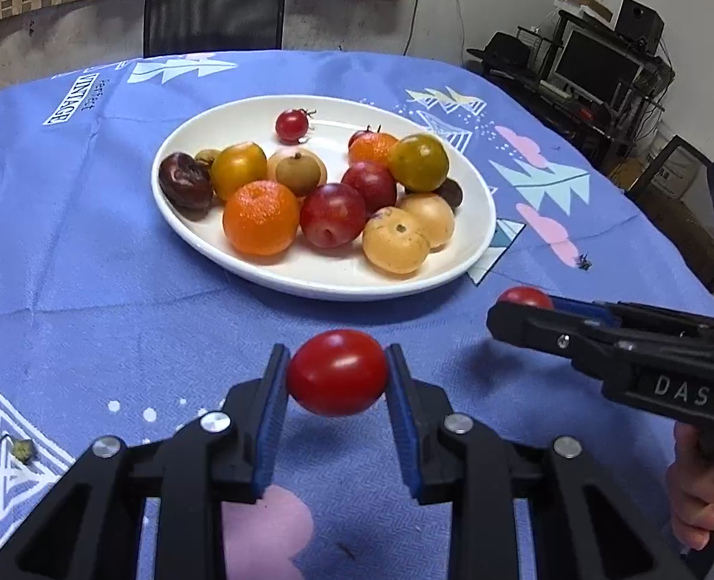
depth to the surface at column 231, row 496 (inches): 2.6
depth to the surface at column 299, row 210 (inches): 8.3
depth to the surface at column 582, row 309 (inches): 6.2
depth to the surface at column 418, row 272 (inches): 9.1
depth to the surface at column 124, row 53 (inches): 34.5
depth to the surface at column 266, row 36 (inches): 35.0
